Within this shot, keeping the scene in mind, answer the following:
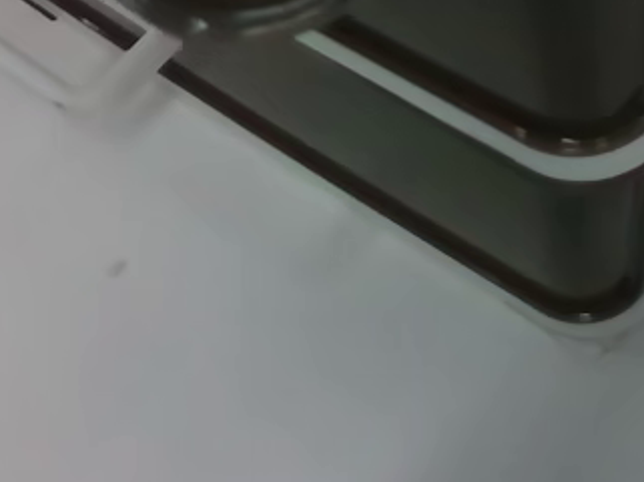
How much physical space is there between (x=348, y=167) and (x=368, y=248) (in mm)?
24

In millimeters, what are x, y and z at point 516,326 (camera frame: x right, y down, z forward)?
(50, 22, 325)

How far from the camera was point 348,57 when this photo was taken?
24.3 cm

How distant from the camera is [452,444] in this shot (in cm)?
32.0

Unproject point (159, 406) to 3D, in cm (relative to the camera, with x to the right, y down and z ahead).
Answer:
(-4.3, 4.3, 33.3)

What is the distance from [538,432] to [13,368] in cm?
14.0

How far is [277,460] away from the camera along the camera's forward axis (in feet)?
1.065

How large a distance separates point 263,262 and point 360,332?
0.107 ft

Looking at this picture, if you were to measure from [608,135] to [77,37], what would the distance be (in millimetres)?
205

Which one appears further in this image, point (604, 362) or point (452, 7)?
point (604, 362)

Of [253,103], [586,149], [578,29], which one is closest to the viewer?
[578,29]

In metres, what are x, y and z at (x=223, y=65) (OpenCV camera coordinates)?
(-0.025, -0.045, 0.317)

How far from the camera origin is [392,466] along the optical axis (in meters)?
0.320

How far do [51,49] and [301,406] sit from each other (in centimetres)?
13.6

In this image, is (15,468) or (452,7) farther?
(15,468)

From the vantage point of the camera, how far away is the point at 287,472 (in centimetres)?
32.4

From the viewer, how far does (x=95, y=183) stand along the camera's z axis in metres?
0.353

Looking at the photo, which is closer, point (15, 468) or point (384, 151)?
point (384, 151)

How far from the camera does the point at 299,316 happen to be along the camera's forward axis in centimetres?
33.3

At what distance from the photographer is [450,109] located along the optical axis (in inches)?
9.06

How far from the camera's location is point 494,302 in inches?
12.87

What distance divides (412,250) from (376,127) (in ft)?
0.211

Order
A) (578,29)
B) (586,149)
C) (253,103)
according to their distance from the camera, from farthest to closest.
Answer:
(253,103), (586,149), (578,29)
